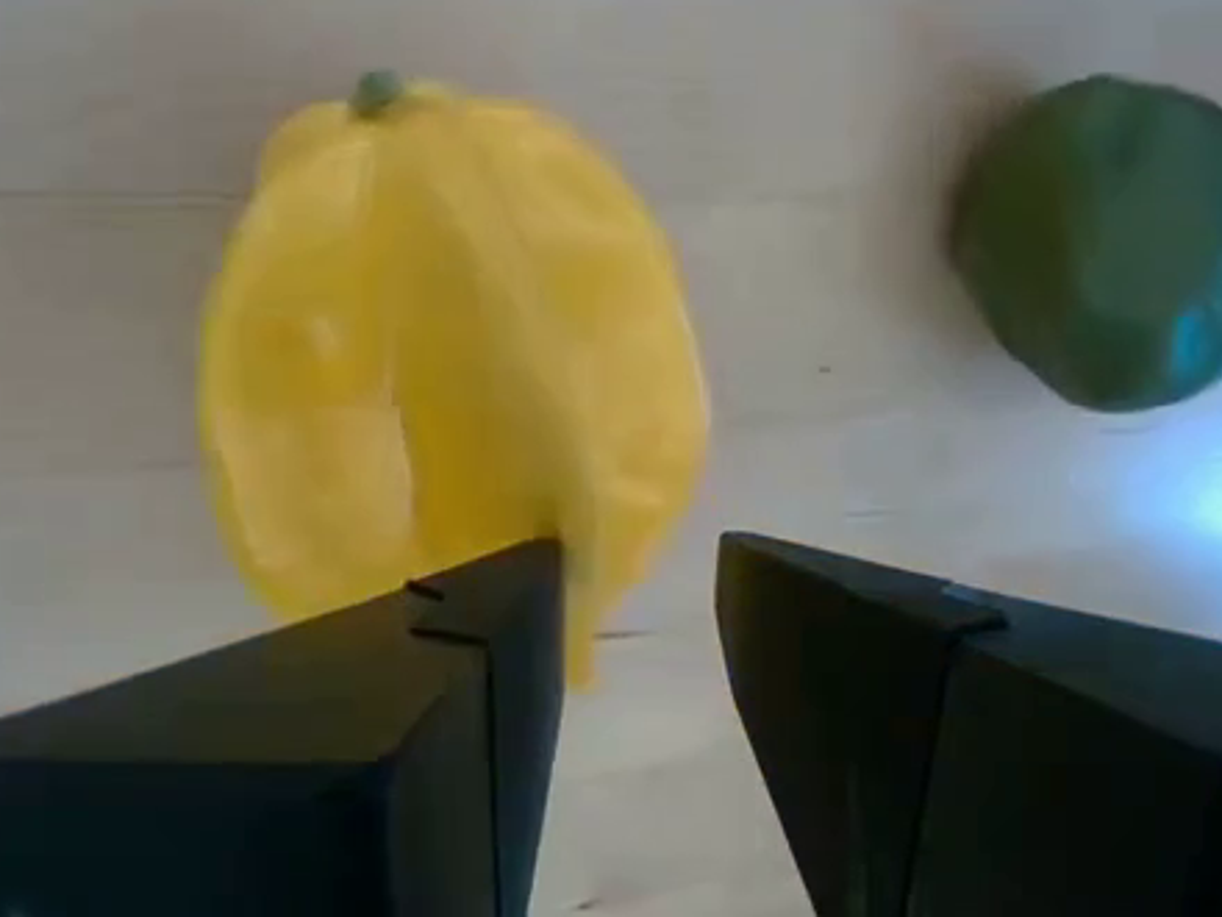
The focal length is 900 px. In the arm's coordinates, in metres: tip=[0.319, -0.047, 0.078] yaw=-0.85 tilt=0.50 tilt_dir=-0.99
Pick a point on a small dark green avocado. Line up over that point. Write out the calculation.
Small dark green avocado: at (1123, 254)
Spot straight below the gripper: (593, 554)
Gap right in the image ≈ 0.130 m
Gap up in the image ≈ 0.021 m
Image right, in the arm's axes = (cos(yaw), sin(yaw)) = (cos(-0.85), sin(-0.85)) = (0.660, -0.751)
Image up, in the arm's axes = (-sin(yaw), cos(yaw)) = (0.751, 0.660)
Move = gap right · image right + gap up · image up = 0.130 · (0.660, -0.751) + 0.021 · (0.751, 0.660) = (0.102, -0.084) m
New position = tip + move = (0.319, -0.047) + (0.102, -0.084) = (0.421, -0.131) m
Distance to move = √(0.102² + (-0.084)²) = 0.132 m
Already lined up (within 0.02 m)? 0.132 ≥ 0.02, so no
